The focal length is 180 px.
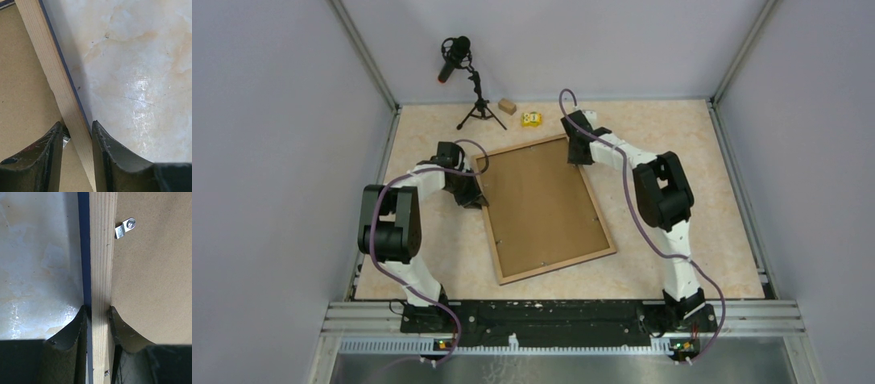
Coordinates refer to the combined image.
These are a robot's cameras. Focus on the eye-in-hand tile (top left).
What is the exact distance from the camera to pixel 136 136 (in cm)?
16.5

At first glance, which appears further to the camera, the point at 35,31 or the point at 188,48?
the point at 188,48

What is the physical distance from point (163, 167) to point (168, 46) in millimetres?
135

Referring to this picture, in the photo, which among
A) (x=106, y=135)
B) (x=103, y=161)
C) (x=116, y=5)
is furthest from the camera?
(x=116, y=5)

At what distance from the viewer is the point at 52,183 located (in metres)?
0.080

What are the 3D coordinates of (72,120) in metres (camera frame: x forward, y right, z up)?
(0.143, -0.018, -0.019)

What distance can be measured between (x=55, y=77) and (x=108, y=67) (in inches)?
1.72

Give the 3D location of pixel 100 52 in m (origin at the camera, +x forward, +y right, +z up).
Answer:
(0.148, 0.004, 0.035)

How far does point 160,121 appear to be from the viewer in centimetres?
16.3

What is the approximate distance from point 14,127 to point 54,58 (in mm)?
69

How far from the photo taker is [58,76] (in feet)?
0.442

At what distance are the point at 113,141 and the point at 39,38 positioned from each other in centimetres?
8.6

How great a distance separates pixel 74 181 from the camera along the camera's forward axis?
0.543ft

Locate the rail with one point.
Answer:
(48, 60)

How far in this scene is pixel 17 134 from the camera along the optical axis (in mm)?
151

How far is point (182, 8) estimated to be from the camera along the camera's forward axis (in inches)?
5.68

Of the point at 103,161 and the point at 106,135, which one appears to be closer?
the point at 103,161

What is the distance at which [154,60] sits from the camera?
0.152 meters
